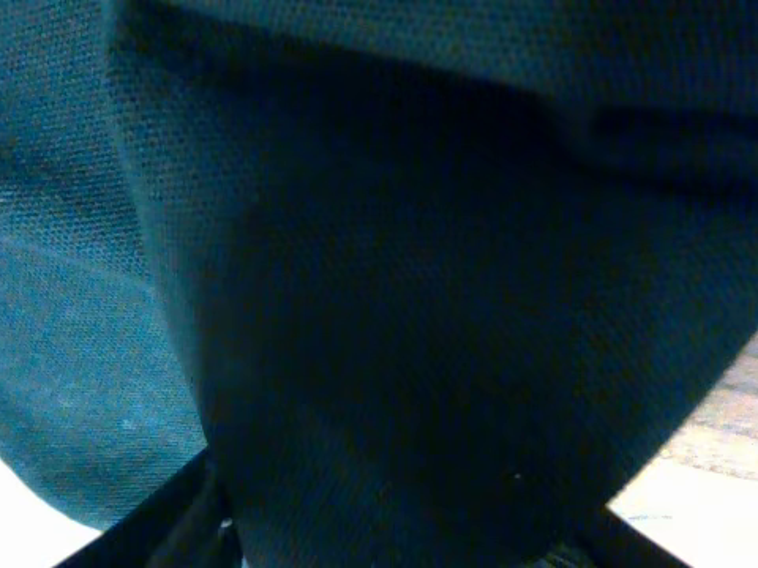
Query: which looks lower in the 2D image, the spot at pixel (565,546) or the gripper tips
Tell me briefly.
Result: In the 2D image, the spot at pixel (565,546) appears lower than the gripper tips.
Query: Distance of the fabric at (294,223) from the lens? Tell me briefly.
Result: It's about 0.066 metres away.
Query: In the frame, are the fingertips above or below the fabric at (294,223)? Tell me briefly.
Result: The fingertips appear below the fabric at (294,223) in the frame.
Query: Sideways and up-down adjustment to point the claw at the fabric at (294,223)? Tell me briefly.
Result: Move the gripper 0.009 metres left and 0.050 metres up.
